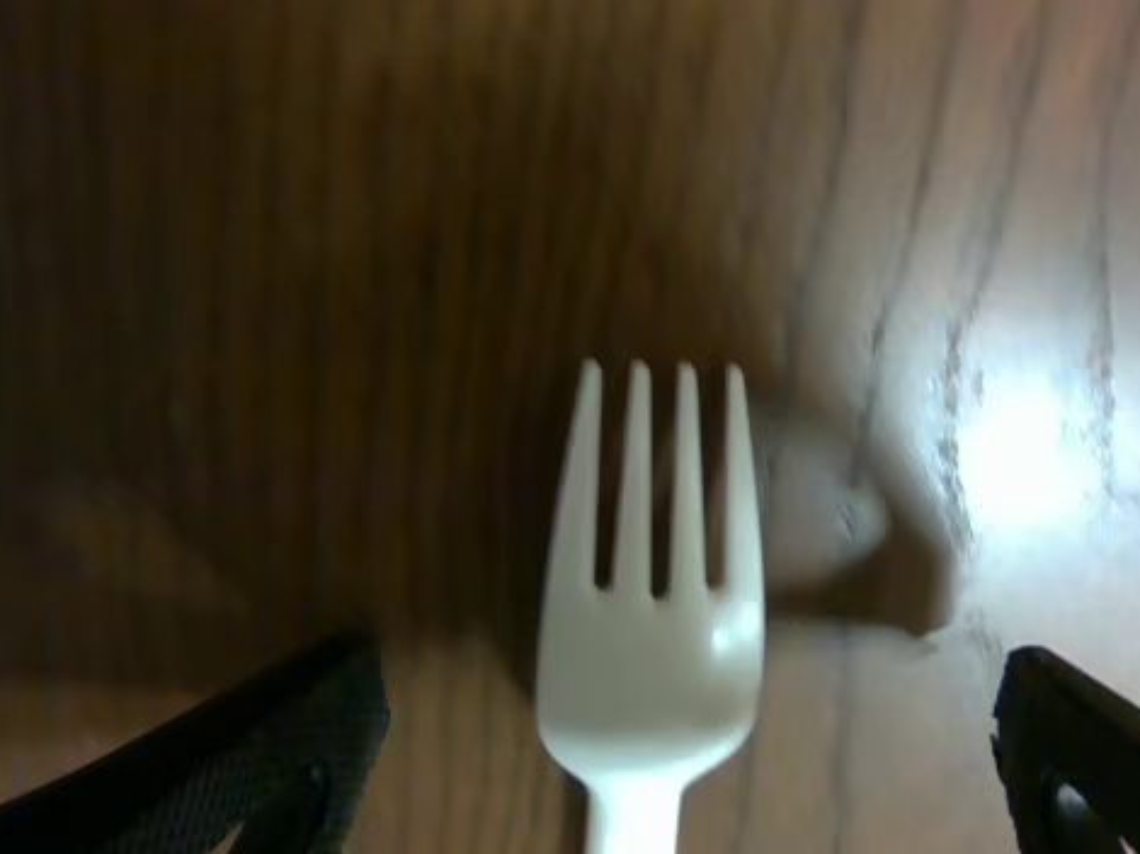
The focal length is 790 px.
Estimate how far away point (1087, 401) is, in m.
0.093
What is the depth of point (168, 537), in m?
0.086
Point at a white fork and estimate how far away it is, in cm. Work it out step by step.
Location: (651, 661)
Edge pixels: (544, 606), (762, 612)
Size in the image = sqrt((762 - 544)**2 + (612 - 606)**2) = 218 px
Actual size ~ 2.4 cm
Distance = focal length * actual size / size in the image = 790 * 2.4 / 218 = 8.7 cm
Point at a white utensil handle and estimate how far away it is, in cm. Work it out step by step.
Location: (634, 809)
Edge pixels: (590, 817), (677, 817)
Size in the image = 677 - 590 = 87 px
Actual size ~ 1.1 cm
Distance = focal length * actual size / size in the image = 790 * 1.1 / 87 = 10.0 cm
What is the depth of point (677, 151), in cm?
7.7
